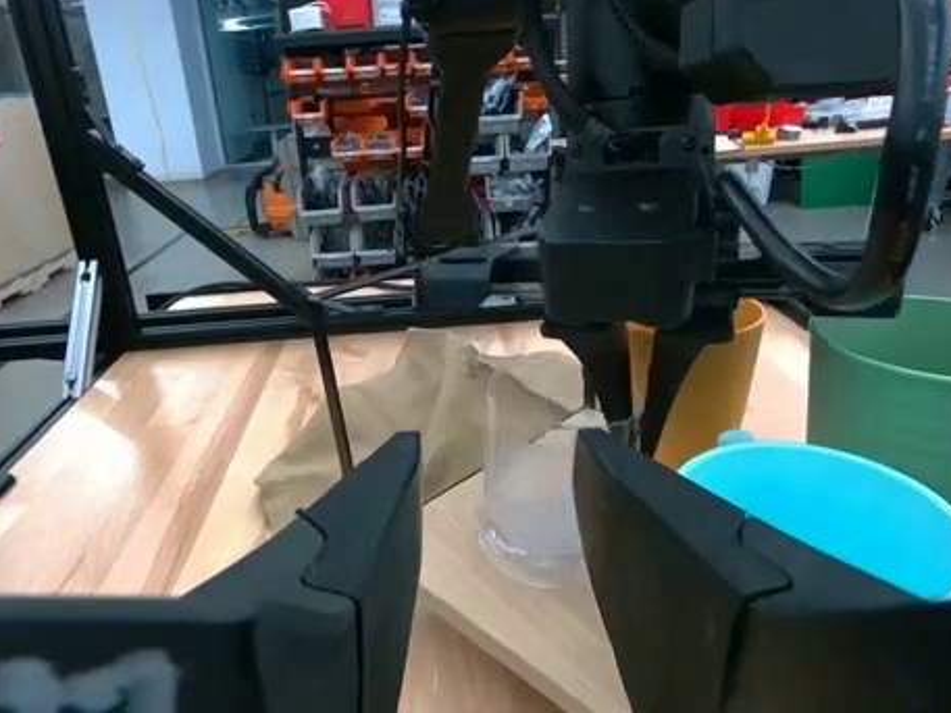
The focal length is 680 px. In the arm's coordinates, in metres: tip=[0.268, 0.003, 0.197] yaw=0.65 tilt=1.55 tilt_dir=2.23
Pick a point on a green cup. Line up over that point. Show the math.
Green cup: pixel (949, 412)
Going straight down, the gripper lands: below the picture
Error right in the picture: about 0.151 m
Error up in the picture: about 0.098 m
Picture right, in the arm's axes = (cos(yaw), sin(yaw)) = (cos(0.65), sin(0.65)) = (0.796, 0.605)
Picture up, in the arm's axes = (-sin(yaw), cos(yaw)) = (-0.605, 0.796)
Move = error right * picture right + error up * picture up = 0.151 * (0.796, 0.605) + 0.098 * (-0.605, 0.796) = (0.061, 0.169) m
New position = tip + move = (0.268, 0.003) + (0.061, 0.169) = (0.329, 0.172) m
Distance to move = sqrt(0.061^2 + 0.169^2) = 0.180 m
Lined up to begin with (within 0.02 m)? 0.180 >= 0.02, so no
